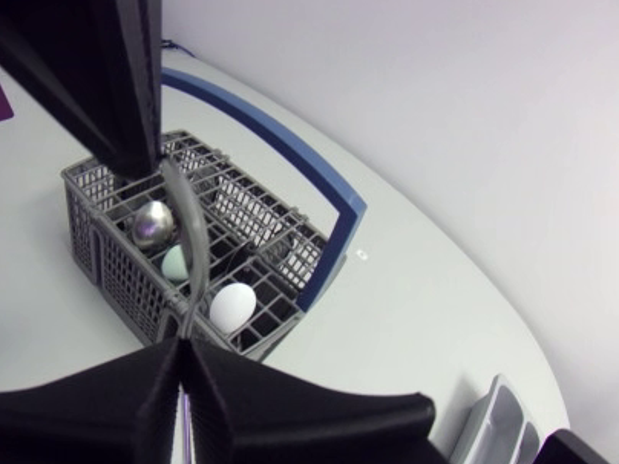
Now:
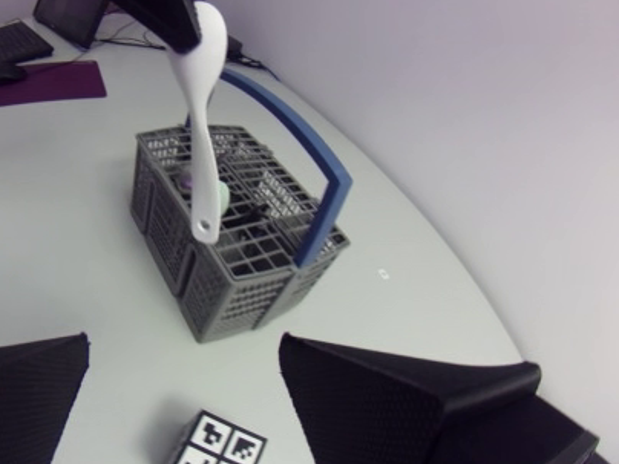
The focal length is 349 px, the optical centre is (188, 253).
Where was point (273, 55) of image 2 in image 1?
[188, 31]
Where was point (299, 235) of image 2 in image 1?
[295, 267]
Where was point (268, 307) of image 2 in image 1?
[268, 347]
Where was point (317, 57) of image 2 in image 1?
[236, 26]
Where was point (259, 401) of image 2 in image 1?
hidden
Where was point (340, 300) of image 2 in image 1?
[328, 301]
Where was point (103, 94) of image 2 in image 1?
[10, 114]
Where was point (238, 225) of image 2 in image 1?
[221, 275]
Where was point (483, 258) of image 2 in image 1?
[450, 209]
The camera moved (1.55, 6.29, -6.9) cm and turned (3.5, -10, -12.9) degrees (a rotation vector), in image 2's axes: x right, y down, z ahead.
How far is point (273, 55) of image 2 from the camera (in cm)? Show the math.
Match in image 1: (188, 31)
Lens distortion: too large to triangulate
Depth ≈ 94.9 cm
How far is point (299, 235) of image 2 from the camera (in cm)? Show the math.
Match in image 1: (295, 267)
Lens distortion: small
With the camera's turn undone = (295, 267) rotated by (-3.5, 10, 12.9) degrees = (358, 323)
Disparity in y = 323 − 235 = 88 px
Pixels from centre = 323 − 253 = 70 px
Depth = (focal length × move down − pixels from centre × move ahead) / disparity = (349 × 6.29 − 70 × (-6.9)) / 88 = (2195.21 − (-483)) / 88 = 2678.21 / 88 = 30.4 cm
